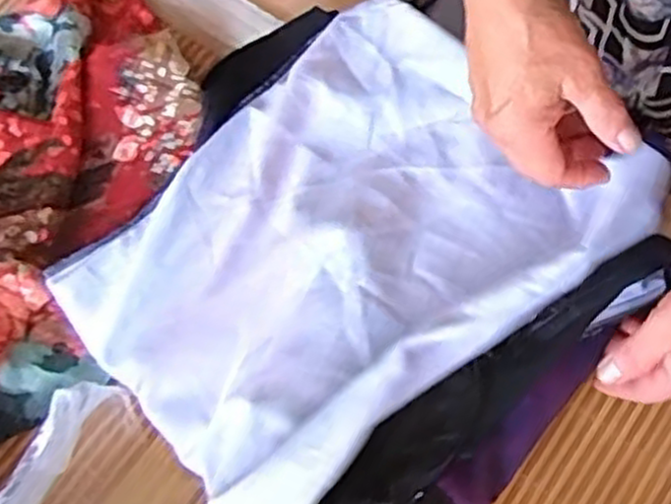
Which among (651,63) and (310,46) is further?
(310,46)

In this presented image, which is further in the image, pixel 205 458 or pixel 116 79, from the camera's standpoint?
pixel 116 79

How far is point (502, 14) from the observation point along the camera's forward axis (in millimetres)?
362

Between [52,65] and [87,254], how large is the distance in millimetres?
155

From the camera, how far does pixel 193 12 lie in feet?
1.99

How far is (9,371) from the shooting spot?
498 millimetres

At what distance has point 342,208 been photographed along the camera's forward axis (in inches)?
18.83

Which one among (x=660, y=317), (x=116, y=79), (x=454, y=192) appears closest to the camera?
(x=660, y=317)

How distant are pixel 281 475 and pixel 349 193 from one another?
175 mm

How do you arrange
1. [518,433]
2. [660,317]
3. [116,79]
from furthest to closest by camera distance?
[116,79], [518,433], [660,317]

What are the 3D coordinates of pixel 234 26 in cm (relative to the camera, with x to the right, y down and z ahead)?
(-7.3, -17.0, 59.2)

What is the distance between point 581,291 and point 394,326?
0.11 metres

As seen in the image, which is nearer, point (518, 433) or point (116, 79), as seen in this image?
point (518, 433)

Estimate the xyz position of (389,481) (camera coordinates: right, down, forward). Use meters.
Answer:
(0.031, 0.127, 0.425)

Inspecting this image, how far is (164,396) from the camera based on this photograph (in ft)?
1.59

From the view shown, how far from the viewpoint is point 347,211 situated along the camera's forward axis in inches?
18.75

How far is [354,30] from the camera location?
1.743 feet

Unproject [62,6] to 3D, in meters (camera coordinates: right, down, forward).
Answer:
(-0.194, -0.179, 0.593)

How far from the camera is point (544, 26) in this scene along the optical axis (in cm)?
35.8

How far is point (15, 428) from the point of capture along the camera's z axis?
503 mm

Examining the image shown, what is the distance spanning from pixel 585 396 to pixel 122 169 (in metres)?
0.34

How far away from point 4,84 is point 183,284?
0.20 metres

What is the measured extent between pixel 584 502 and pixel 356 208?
0.735ft
